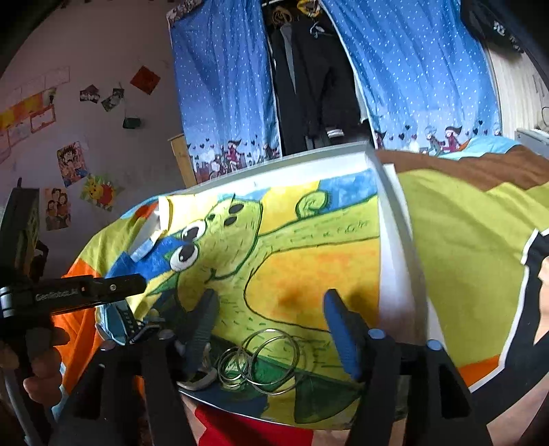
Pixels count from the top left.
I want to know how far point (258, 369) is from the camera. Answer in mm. Around 129 millimeters.
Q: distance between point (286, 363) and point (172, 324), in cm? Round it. Around 13 centimeters.
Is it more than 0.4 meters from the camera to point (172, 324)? No.
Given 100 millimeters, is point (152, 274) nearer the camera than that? No.
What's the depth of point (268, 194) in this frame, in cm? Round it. Around 26 centimeters.
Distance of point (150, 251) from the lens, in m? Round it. Around 0.31 meters.
